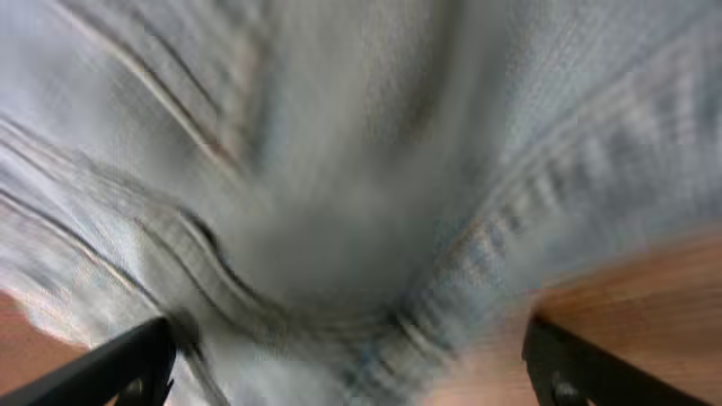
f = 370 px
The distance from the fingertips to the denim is 5 centimetres.
